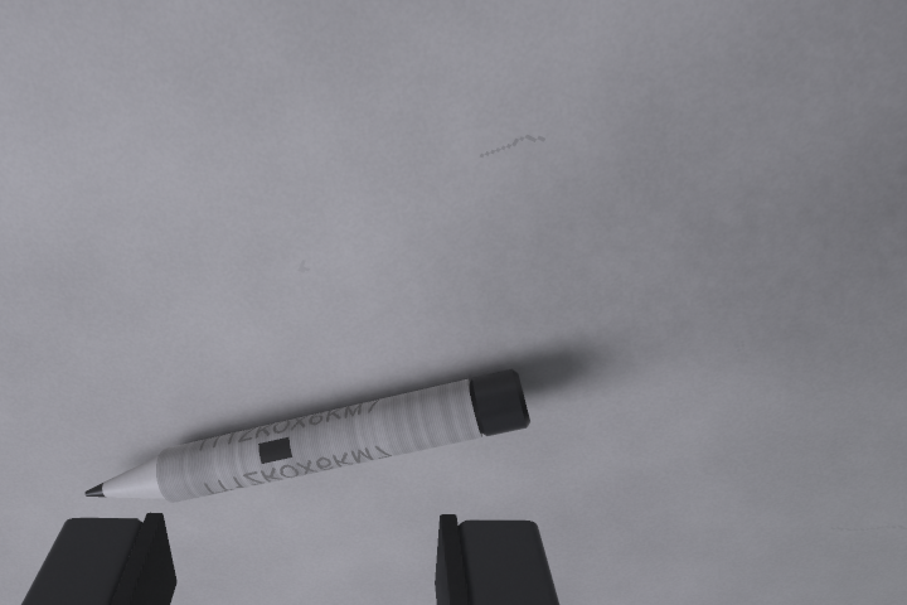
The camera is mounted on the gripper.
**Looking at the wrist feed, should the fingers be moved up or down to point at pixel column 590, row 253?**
Up

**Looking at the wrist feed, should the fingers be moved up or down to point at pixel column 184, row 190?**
Up

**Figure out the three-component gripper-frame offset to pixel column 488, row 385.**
33 mm to the right, 2 mm up, 38 mm forward

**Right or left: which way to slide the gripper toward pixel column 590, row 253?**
Right

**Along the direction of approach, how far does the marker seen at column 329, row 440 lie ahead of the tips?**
36 mm

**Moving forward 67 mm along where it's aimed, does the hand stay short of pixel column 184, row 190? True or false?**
False

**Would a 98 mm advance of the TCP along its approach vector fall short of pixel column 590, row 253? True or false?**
False

